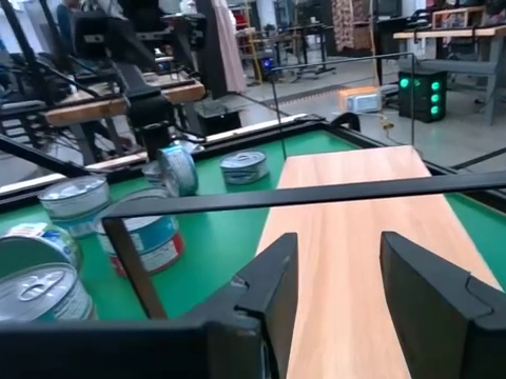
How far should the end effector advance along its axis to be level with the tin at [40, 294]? approximately 121 millimetres
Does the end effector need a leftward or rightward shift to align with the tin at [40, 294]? left
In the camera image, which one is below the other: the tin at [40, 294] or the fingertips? the tin at [40, 294]
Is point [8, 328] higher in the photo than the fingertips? no
